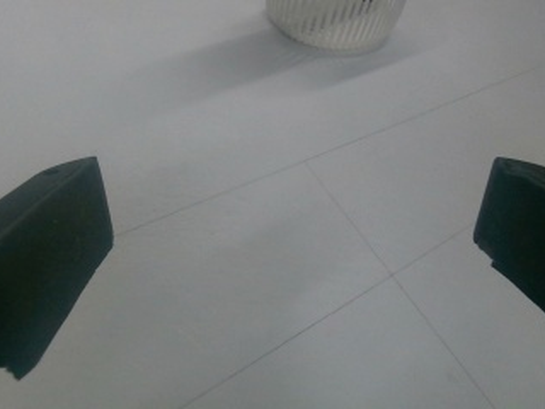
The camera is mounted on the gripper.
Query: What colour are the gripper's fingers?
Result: The gripper's fingers are a very dark green, close to black.
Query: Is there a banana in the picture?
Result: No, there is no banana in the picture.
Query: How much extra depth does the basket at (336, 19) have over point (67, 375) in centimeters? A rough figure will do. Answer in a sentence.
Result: With point (67, 375) set to zero depth, the basket at (336, 19) sits at 13 cm.
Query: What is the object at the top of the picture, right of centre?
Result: A ribbed, whitish container
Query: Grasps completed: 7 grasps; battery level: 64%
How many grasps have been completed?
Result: 7 grasps have been completed.
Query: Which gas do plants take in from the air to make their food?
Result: Carbon dioxide
